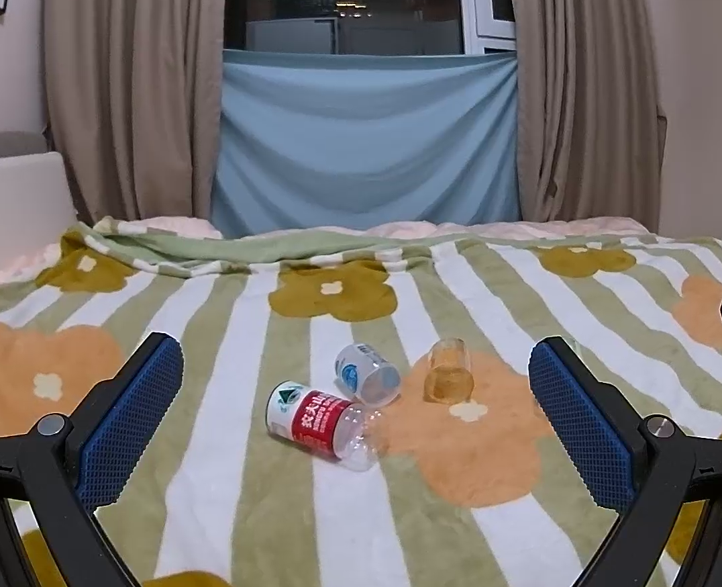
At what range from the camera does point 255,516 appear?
13.41 inches

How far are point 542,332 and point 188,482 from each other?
0.561 m

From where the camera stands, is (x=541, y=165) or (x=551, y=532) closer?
(x=551, y=532)

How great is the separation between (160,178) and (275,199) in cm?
37.9

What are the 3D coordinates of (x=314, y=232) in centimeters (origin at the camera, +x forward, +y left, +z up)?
(99.5, 11.3, 14.6)

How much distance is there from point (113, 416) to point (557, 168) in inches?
54.33

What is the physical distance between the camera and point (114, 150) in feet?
3.204

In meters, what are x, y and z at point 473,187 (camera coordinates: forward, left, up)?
(1.324, -0.378, 0.347)

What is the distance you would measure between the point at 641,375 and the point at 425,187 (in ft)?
3.140

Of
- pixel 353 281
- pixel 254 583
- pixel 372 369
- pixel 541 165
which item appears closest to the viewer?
pixel 254 583

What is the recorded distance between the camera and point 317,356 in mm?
623

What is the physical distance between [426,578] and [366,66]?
4.228 ft

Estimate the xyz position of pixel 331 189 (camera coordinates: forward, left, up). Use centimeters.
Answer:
(127.2, 9.4, 32.5)

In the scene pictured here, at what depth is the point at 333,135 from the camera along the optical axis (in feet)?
4.006

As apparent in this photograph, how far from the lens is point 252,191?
4.077 ft

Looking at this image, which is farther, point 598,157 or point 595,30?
point 598,157

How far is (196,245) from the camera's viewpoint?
0.893 m

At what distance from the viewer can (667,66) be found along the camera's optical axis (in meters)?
0.962

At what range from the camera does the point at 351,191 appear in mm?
1282

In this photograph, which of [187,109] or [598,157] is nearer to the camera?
[187,109]

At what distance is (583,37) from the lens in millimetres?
970

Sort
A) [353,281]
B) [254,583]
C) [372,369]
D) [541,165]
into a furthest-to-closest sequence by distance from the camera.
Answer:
[541,165]
[353,281]
[372,369]
[254,583]

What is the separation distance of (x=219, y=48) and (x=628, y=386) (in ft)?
3.919
